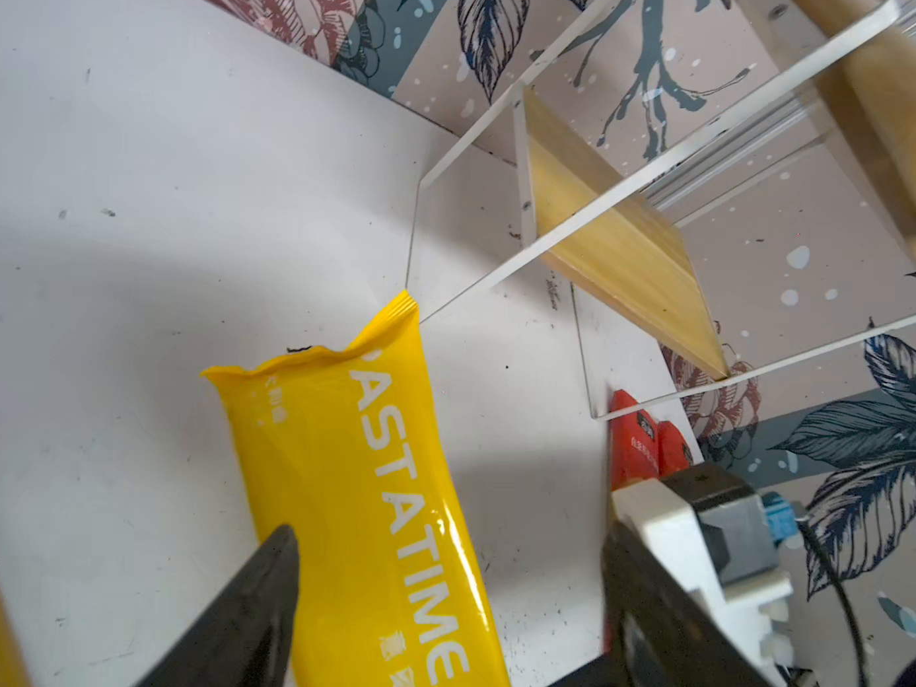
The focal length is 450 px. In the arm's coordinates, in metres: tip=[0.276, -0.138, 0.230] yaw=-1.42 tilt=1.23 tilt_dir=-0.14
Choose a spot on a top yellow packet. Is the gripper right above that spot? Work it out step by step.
Top yellow packet: at (334, 424)
Spot straight below the gripper: (174, 617)
Error right in the picture ~ 0.006 m
Error up in the picture ~ 0.051 m
Picture right, in the arm's axes = (cos(yaw), sin(yaw)) = (cos(-1.42), sin(-1.42)) = (0.150, -0.989)
Picture up, in the arm's axes = (-sin(yaw), cos(yaw)) = (0.989, 0.150)
Move = error right * picture right + error up * picture up = 0.006 * (0.150, -0.989) + 0.051 * (0.989, 0.150) = (0.051, 0.002) m
Goal = tip + move = (0.276, -0.138) + (0.051, 0.002) = (0.327, -0.136) m
Distance to move = sqrt(0.051**2 + 0.002**2) = 0.051 m
Lined up (within 0.02 m)? 0.051 >= 0.02, so no
